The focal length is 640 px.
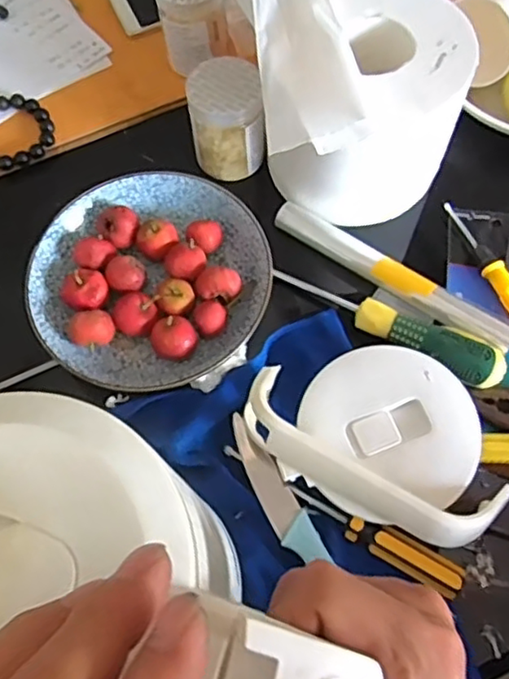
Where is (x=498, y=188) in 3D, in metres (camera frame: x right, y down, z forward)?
(0.213, -0.132, 0.552)

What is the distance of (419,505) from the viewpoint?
0.383 meters

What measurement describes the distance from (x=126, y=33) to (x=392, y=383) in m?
0.408

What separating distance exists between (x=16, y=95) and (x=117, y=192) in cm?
15.0

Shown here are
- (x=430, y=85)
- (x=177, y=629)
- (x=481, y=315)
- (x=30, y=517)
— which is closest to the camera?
(x=177, y=629)

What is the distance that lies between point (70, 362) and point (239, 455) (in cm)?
13.3

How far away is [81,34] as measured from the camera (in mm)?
581

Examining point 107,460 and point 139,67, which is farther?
point 139,67

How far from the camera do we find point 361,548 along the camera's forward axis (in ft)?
1.360

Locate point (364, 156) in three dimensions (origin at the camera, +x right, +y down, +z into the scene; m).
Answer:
(0.075, -0.125, 0.429)

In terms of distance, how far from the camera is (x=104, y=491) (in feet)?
0.720

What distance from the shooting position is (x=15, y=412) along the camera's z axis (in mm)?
231

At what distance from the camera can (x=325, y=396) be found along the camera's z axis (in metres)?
0.439

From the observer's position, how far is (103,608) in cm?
17.0

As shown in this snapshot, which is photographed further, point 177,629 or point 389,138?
point 389,138

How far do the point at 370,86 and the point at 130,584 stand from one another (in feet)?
1.101

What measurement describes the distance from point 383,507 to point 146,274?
23.3cm

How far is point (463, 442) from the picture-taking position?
418mm

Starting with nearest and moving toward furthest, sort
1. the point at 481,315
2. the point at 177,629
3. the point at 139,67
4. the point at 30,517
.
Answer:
the point at 177,629, the point at 30,517, the point at 481,315, the point at 139,67

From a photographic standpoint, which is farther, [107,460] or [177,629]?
[107,460]

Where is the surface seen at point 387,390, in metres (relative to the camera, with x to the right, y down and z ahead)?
(0.090, 0.034, 0.433)

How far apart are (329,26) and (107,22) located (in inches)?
10.60

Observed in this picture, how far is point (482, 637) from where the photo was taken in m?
0.401
